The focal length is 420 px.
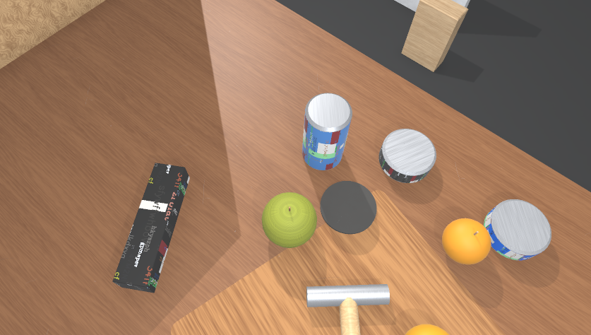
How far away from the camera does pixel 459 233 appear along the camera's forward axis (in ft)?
1.862

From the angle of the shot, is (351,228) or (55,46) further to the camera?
(55,46)

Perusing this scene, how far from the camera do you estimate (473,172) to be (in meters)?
0.674

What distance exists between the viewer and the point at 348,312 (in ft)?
1.786

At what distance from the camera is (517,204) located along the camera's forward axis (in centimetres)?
61.1

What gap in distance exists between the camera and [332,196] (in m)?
0.644

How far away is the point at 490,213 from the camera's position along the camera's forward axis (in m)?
0.619

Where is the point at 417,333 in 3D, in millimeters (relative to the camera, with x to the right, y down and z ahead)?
(149, 202, 508)

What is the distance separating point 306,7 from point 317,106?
1700mm

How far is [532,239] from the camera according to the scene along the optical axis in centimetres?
58.6

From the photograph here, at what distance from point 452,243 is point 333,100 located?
10.11 inches

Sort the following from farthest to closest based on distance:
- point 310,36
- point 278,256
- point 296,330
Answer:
point 310,36
point 278,256
point 296,330

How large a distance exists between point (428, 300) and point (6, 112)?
74.5 centimetres

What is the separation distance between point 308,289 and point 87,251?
1.062 feet

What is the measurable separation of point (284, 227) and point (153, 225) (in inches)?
7.32

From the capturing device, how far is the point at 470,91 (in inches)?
74.29

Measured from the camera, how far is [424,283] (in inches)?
23.21

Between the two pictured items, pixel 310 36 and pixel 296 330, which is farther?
pixel 310 36

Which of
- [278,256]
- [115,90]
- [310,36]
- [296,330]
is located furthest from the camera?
[310,36]

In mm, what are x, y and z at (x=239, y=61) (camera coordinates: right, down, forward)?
(-105, -198, 772)

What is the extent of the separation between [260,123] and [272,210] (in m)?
0.200

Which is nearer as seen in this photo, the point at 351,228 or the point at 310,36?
the point at 351,228

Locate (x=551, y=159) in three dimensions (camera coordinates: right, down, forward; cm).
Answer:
(106.3, -3.4, 173.1)
